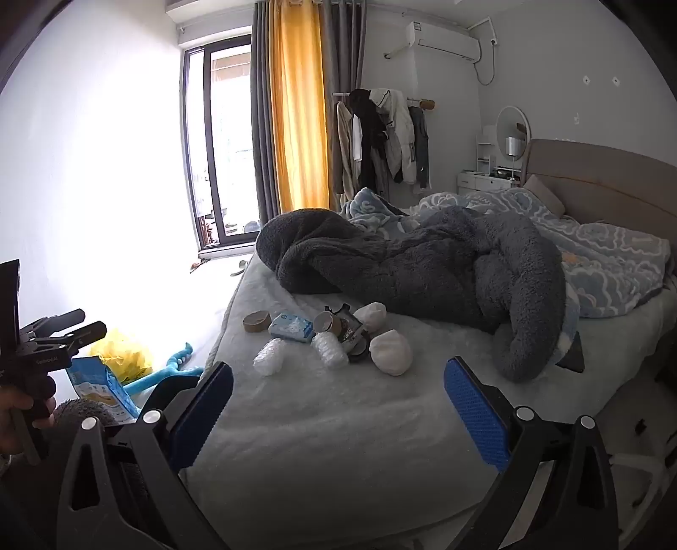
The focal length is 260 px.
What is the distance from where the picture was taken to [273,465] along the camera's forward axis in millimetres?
224

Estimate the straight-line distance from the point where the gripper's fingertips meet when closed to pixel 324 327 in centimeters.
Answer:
30.8

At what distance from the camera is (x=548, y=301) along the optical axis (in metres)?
0.227

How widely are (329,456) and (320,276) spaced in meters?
0.409

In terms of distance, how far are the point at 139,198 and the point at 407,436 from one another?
1912 millimetres

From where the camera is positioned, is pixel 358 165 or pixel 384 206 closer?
pixel 384 206

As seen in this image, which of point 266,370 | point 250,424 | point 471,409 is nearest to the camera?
point 471,409

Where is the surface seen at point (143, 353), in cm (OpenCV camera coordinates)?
(-87.7, 31.0, 91.1)

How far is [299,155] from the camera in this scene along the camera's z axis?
75.71 inches

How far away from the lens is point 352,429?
0.265 metres

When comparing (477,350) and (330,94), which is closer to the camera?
(477,350)

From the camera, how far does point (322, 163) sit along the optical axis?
201.9 centimetres

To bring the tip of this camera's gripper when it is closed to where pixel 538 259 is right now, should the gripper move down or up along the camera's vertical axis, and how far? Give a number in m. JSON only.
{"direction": "up", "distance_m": 0.068}

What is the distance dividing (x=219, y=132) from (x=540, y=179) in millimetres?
2799

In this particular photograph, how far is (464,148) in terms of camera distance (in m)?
2.173

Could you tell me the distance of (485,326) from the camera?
0.422 m

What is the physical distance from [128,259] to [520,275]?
175.4 cm

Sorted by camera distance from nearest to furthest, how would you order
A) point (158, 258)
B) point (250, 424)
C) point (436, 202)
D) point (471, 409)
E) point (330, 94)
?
point (471, 409) < point (250, 424) < point (436, 202) < point (158, 258) < point (330, 94)

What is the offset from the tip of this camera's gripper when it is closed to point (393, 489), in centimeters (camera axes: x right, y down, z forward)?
(5.5, 16.7, 6.7)

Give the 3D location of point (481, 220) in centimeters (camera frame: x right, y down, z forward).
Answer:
(30.7, -13.8, 48.0)

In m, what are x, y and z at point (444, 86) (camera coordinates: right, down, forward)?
(1.075, -2.001, 1.882)

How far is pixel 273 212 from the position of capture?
2.084 metres

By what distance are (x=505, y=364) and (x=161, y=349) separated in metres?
1.401

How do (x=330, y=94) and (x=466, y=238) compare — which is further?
(x=330, y=94)

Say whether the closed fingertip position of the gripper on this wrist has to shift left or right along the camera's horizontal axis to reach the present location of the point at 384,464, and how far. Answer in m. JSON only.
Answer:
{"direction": "right", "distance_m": 0.049}

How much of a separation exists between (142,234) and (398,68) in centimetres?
259.9

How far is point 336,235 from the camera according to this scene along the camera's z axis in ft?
2.116
